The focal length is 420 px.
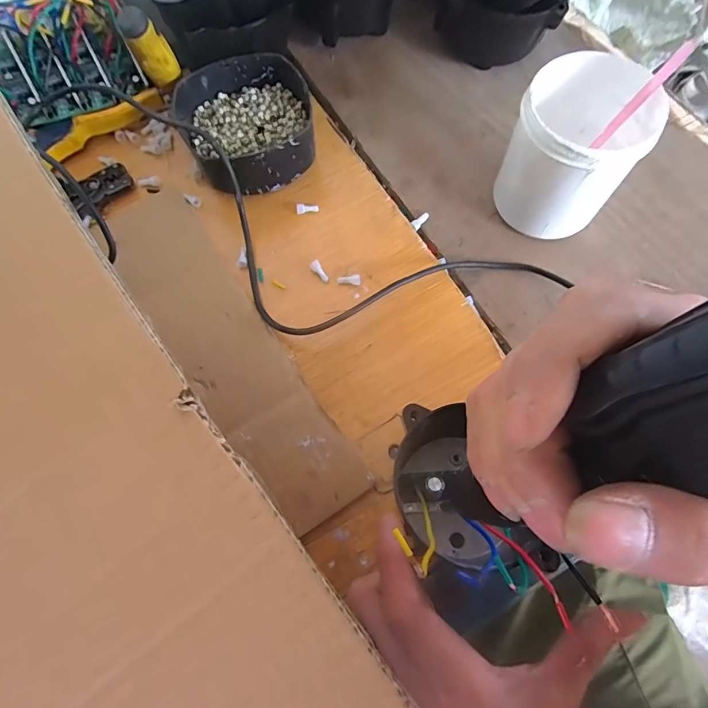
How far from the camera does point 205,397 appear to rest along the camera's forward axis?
1.085 ft

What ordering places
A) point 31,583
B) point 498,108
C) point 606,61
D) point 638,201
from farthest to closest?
1. point 498,108
2. point 638,201
3. point 606,61
4. point 31,583

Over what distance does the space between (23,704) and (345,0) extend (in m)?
0.554

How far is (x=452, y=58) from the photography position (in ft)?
1.480

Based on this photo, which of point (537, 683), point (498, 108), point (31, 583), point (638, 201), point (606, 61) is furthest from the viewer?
point (498, 108)

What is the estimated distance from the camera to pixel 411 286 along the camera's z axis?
36.2 cm

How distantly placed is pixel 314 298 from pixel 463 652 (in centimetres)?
26.6

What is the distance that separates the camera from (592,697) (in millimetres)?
365

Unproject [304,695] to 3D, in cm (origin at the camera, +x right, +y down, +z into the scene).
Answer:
(-1.6, 11.2, 13.7)

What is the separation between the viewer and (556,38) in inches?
17.95

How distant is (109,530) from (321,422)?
15.7cm

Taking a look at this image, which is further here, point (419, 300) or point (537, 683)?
point (419, 300)

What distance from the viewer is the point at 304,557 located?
0.469ft

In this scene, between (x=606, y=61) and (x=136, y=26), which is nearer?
(x=606, y=61)

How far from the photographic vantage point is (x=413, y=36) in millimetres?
470

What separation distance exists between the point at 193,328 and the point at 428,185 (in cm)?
25.6

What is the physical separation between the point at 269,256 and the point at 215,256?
0.052 meters

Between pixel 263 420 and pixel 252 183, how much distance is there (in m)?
0.219

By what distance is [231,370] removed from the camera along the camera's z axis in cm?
34.2

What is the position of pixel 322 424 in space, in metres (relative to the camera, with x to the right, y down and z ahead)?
(-0.024, 0.054, 0.322)

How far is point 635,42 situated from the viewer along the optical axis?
2.083 feet

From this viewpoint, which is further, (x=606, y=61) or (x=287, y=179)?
(x=287, y=179)

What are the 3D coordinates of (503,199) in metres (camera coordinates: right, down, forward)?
(0.131, -0.135, 0.365)
